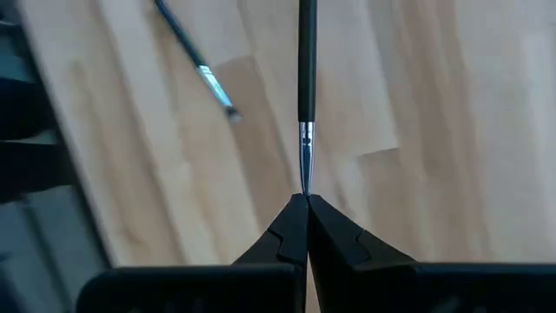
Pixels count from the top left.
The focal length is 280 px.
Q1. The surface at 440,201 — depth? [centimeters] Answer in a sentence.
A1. The z-distance from the camera to the surface at 440,201 is 21.6 centimeters.

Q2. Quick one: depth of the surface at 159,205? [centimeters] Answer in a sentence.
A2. Seen from the camera, the surface at 159,205 lies at a depth of 28.2 centimeters.

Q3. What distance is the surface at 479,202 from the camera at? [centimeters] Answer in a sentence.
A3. The camera is separated from the surface at 479,202 by 20.9 centimeters.

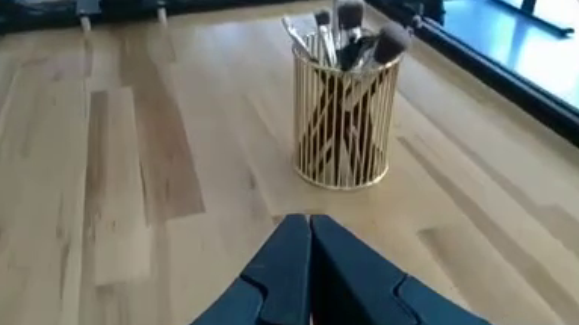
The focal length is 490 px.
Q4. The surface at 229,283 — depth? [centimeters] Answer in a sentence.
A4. The z-distance from the camera to the surface at 229,283 is 30.6 centimeters.

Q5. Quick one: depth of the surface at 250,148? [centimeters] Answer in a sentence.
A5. Seen from the camera, the surface at 250,148 lies at a depth of 42.8 centimeters.

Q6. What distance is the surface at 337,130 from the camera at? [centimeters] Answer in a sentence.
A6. The camera is separated from the surface at 337,130 by 36.2 centimeters.

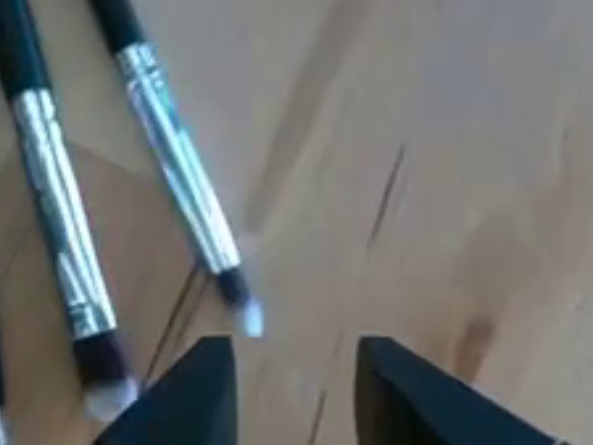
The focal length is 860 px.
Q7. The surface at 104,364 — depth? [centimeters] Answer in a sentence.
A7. The z-distance from the camera to the surface at 104,364 is 13.8 centimeters.

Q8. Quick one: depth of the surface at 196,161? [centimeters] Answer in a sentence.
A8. Seen from the camera, the surface at 196,161 lies at a depth of 14.6 centimeters.

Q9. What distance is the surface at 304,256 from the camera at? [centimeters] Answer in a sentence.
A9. The camera is separated from the surface at 304,256 by 14.8 centimeters.

